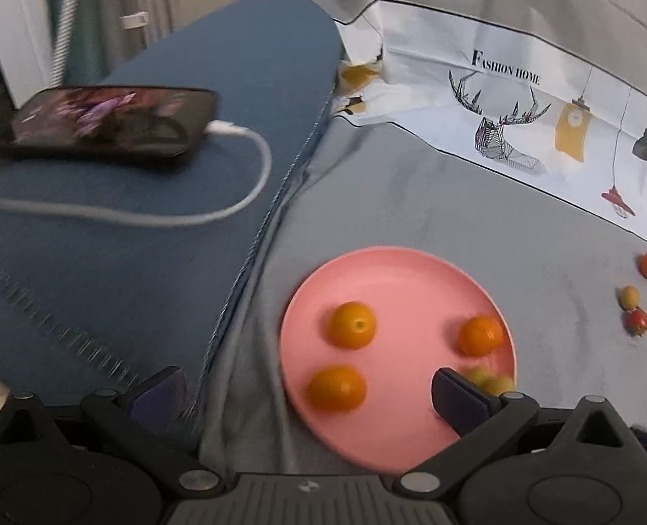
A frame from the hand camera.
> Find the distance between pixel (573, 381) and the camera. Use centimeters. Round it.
30cm
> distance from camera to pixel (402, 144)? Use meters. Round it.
0.49m
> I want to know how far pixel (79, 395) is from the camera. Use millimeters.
141mm
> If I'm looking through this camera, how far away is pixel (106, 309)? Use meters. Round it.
0.16m
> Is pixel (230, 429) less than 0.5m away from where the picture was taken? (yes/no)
yes
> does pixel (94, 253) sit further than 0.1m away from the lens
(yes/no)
yes
